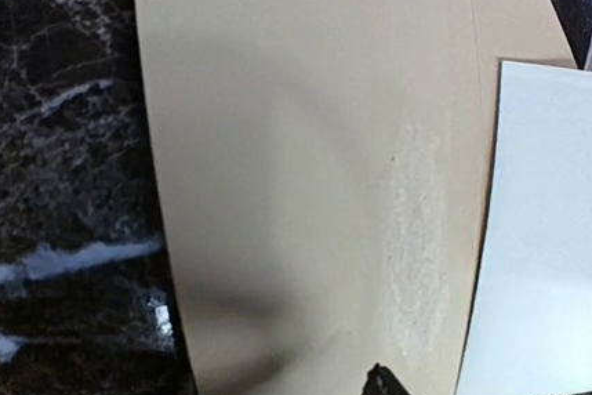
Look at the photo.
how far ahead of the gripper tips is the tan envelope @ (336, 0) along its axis 5.2 centimetres
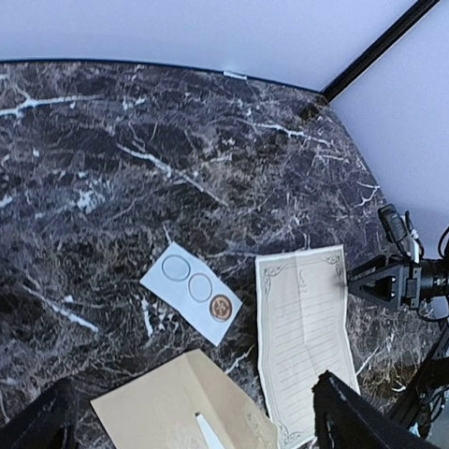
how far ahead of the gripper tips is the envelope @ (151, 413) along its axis 11.5 centimetres
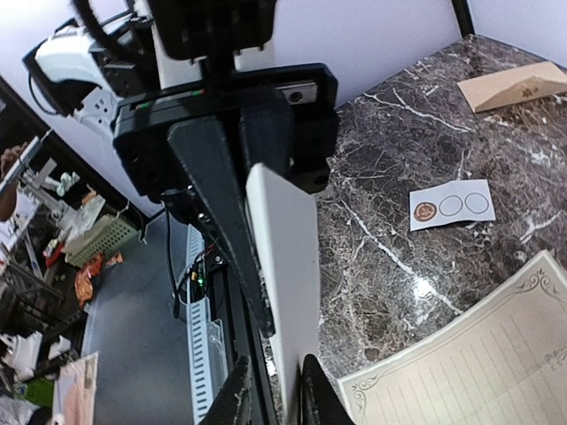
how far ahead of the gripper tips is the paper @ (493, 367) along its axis 6.3 centimetres
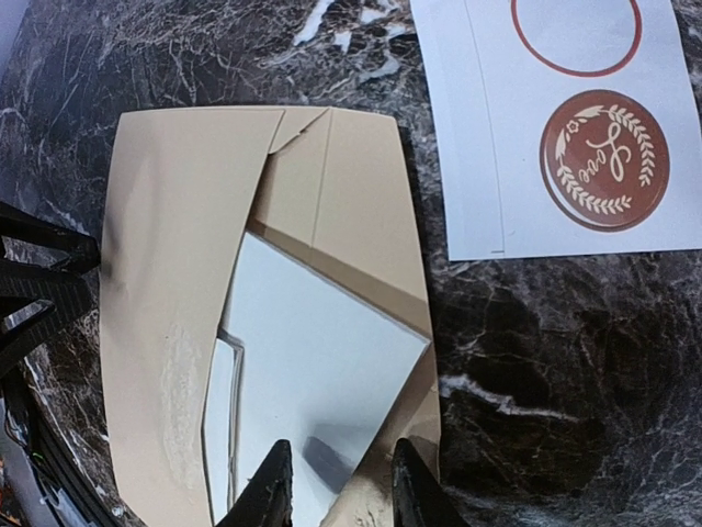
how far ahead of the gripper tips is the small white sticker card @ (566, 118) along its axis 1.7 centimetres
